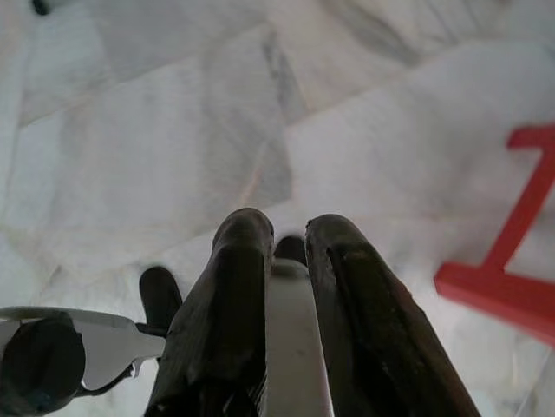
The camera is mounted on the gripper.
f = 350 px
Question: From where this photo was taken, how far away is the point at 36,17, in meters?
Answer: Roughly 0.688 m from the viewpoint.

Question: Please tell me the depth of the point at 355,42 as seen from the camera. [meters]
Answer: Roughly 0.652 m from the viewpoint.

Question: I want to know how far the point at 13,129 is from the camera. [meters]
Answer: Depth: 0.694 m.

Question: Can you tell how far the point at 413,222 is from the camera, in meters?
Answer: I'd say 0.645 m.

Question: Range to the point at 220,169, in meters?
Answer: Approximately 0.666 m.

